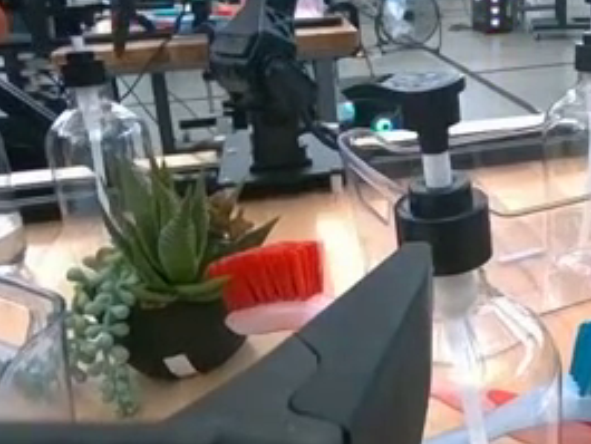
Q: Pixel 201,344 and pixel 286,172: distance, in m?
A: 0.340 meters
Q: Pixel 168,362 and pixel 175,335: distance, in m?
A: 0.022 meters
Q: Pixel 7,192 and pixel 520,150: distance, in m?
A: 0.498 meters
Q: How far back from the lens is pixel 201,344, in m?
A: 0.450 meters
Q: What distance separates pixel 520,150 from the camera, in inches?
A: 30.7 inches
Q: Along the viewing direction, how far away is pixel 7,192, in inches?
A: 25.8 inches
